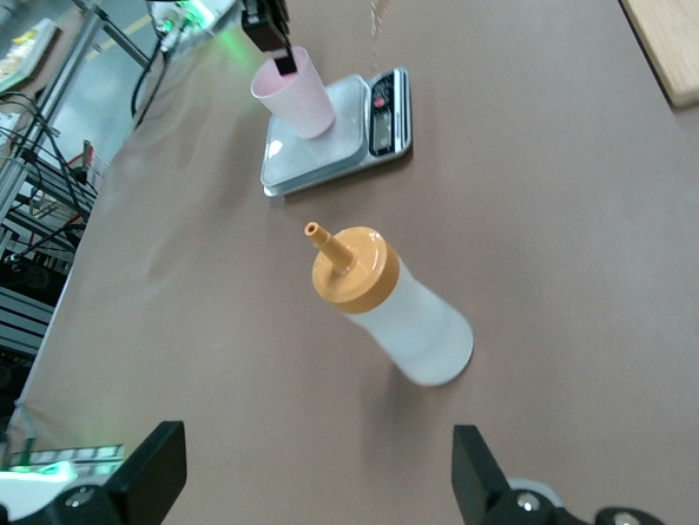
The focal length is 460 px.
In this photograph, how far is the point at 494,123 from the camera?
19.09 inches

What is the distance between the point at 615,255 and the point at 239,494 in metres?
0.390

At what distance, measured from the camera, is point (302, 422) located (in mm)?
426

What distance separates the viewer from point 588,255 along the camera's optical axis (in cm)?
36.9

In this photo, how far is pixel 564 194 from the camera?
1.334 ft

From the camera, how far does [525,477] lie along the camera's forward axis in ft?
1.041

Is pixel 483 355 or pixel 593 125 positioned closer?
pixel 483 355

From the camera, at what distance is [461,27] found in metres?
0.588

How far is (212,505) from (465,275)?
1.059 ft

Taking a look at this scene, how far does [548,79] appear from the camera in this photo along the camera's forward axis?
478 mm

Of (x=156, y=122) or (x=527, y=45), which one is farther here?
(x=156, y=122)

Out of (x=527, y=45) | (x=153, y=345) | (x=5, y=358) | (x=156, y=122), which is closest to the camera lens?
(x=527, y=45)

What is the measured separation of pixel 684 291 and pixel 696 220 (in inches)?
2.43

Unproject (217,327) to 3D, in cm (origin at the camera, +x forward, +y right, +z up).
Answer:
(54.4, -15.7, -7.8)

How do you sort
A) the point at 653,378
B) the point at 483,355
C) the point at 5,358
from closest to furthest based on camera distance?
the point at 653,378, the point at 483,355, the point at 5,358

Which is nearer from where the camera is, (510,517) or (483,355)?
(510,517)

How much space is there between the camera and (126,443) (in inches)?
20.74

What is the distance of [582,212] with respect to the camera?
39.0cm

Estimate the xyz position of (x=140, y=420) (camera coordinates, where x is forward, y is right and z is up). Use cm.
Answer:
(53.4, -24.6, -18.6)

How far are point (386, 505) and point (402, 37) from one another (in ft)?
1.918

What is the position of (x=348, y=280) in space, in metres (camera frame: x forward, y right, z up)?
(0.270, -0.001, -0.010)

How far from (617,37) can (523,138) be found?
0.143m

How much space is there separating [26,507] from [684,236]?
2.162ft
